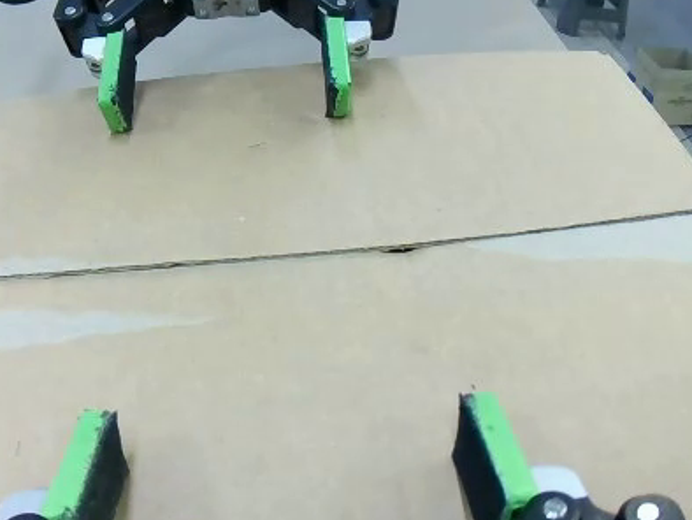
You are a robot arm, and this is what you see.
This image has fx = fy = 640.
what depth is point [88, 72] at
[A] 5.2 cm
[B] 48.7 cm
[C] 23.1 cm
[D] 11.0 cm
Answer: [B] 48.7 cm
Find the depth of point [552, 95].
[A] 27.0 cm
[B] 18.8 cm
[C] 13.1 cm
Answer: [A] 27.0 cm
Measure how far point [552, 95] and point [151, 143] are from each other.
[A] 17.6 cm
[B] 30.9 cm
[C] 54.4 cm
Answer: [A] 17.6 cm
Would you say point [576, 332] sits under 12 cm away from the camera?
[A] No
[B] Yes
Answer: [A] No
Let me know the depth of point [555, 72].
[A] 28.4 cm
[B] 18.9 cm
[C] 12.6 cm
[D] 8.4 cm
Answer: [A] 28.4 cm
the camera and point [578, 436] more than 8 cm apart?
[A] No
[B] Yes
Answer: [B] Yes
